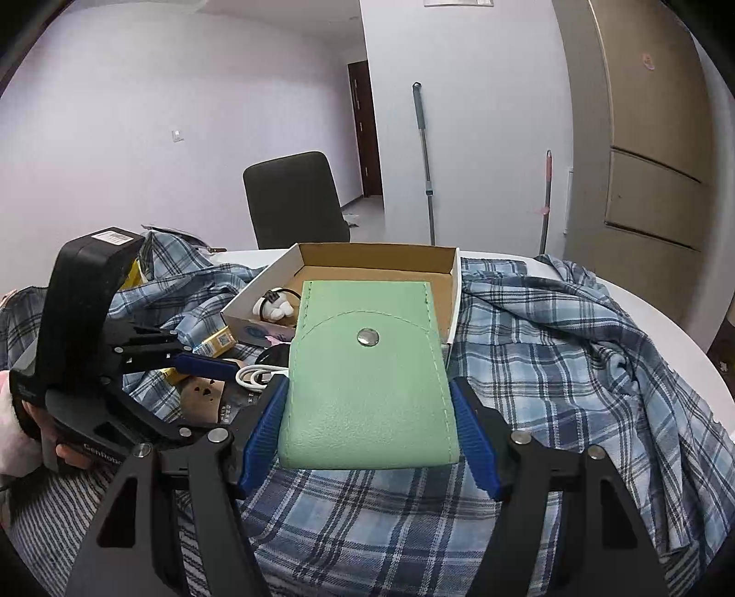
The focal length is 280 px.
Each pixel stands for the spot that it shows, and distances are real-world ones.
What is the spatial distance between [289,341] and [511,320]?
23.9cm

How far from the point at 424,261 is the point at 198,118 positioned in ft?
6.804

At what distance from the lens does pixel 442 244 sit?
1.405m

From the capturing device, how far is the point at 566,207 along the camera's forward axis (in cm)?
103.6

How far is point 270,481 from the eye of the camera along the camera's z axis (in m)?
0.165

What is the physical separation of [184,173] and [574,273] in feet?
6.810

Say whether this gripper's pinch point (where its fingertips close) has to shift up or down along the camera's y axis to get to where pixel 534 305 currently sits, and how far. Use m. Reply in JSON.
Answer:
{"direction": "up", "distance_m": 0.038}

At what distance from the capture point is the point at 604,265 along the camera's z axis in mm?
698

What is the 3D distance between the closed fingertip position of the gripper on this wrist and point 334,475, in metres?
0.092

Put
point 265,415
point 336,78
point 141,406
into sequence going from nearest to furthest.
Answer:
1. point 265,415
2. point 141,406
3. point 336,78

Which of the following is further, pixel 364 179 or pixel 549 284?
pixel 364 179

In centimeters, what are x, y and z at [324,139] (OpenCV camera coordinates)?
(-50.5, -201.9, 296.5)

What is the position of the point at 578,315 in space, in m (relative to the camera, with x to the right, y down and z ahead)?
(0.209, 0.008, 0.221)

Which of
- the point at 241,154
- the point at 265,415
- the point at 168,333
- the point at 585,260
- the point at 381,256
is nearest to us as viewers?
the point at 265,415

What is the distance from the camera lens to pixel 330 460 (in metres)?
0.092

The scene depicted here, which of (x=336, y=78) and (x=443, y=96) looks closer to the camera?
(x=443, y=96)

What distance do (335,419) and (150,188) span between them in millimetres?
1888

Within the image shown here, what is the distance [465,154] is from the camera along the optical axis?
1.114m

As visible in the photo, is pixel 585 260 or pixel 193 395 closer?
pixel 193 395

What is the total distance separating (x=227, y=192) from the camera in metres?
1.866

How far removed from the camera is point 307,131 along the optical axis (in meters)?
2.631

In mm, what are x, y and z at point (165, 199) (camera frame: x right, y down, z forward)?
(-1272, -682, 1368)

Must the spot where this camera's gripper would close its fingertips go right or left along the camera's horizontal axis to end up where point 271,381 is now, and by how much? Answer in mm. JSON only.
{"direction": "left", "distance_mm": 40}

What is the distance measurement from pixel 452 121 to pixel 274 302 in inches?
48.07

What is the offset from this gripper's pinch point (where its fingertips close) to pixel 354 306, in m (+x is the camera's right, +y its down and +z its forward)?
(-0.007, -0.037, 0.010)

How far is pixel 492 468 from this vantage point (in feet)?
0.212

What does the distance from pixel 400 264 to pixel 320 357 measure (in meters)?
0.285
